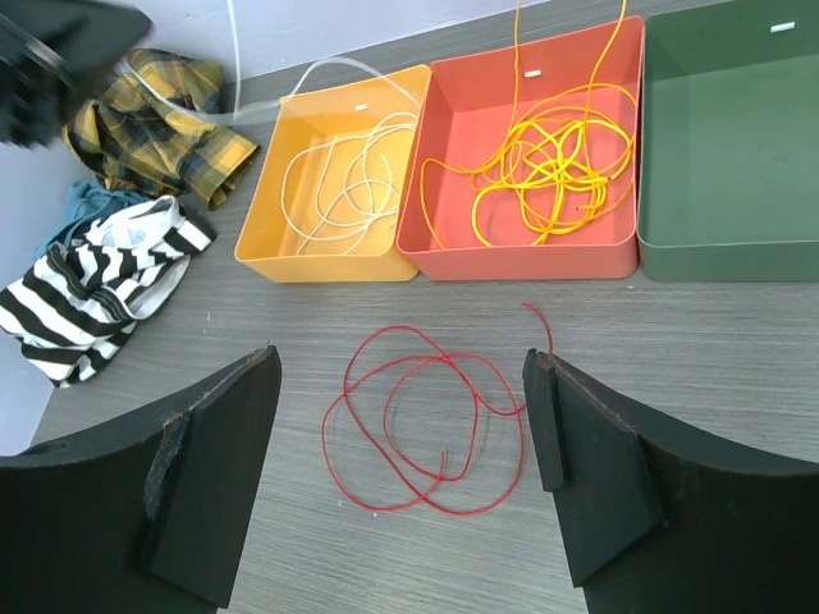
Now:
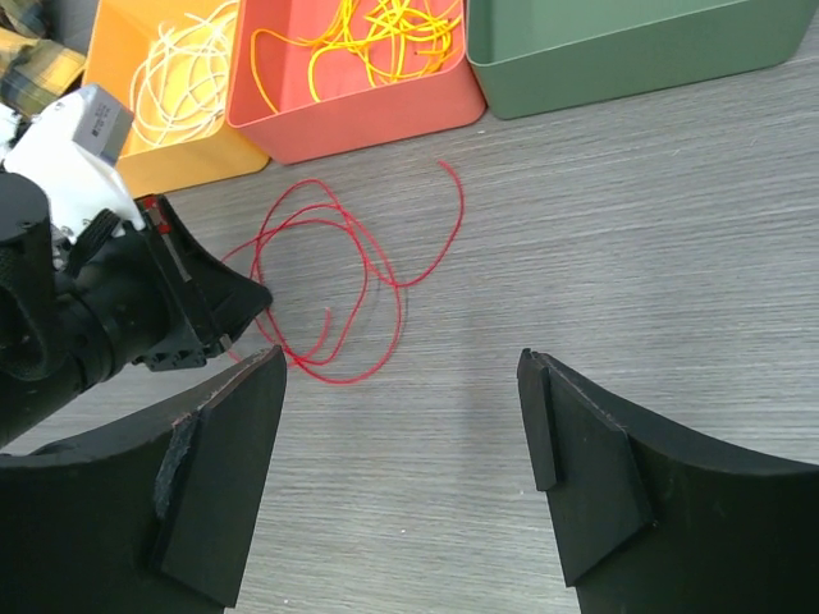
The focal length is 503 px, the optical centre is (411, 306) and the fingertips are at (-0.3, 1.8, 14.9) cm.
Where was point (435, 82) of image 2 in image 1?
[598, 250]
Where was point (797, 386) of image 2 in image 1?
out of view
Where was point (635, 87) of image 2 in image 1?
[789, 277]
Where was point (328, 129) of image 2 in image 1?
[484, 264]
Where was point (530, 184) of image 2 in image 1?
[676, 348]
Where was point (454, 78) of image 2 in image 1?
[618, 249]
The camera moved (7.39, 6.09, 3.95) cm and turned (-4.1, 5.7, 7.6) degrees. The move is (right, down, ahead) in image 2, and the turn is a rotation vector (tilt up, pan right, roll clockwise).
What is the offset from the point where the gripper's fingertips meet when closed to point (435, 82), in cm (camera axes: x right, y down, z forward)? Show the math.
Match in image 1: (598, 250)
Lens distortion: small
With the camera's turn undone = (598, 250) rotated by (4.1, -5.7, -7.6) degrees = (534, 195)
Parallax in y = 195 - 82 = 113 px
Pixels from centre = 195 - 306 = -111 px
Depth = (focal length * move down - pixels from centre * move ahead) / parallax = (503 * 6.09 - (-111) * 3.95) / 113 = (3063.27 - (-438.45)) / 113 = 3501.72 / 113 = 31.0 cm
Right of the camera = (x - centre x) * depth / focal length = (435 - 411) * 31.0 / 503 = 1.5 cm
Down from the camera = (y - centre y) * depth / focal length = (82 - 306) * 31.0 / 503 = -13.8 cm
From the fingertips = (right, down, depth) - fingertips = (1.5, -13.8, 31.0) - (-0.3, 1.8, 14.9) = (1.8, -15.6, 16.1) cm
Would the fingertips close on that exact spot? no
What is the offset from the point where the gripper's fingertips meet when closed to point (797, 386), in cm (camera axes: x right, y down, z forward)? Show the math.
Match in image 1: out of view, so can't triangulate
Estimated depth ~ 24.5 cm
Right of the camera ~ 19.1 cm
Down from the camera ~ 4.0 cm
From the fingertips = (right, down, depth) - fingertips = (19.1, 4.0, 24.5) - (-0.3, 1.8, 14.9) = (19.4, 2.2, 9.6) cm
Would the fingertips close on that exact spot? no
